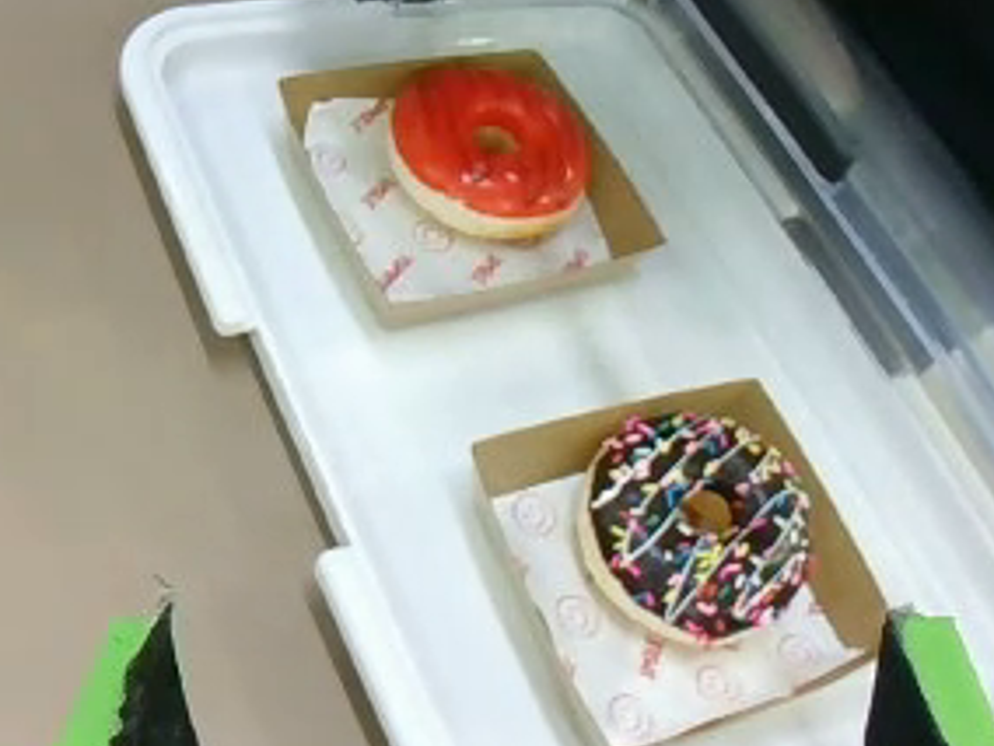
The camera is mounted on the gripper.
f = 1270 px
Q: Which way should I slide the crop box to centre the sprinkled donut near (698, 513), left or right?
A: right
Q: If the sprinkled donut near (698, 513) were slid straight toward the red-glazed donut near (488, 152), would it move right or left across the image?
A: left
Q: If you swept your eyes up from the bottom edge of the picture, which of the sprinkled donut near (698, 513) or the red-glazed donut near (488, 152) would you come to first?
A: the sprinkled donut
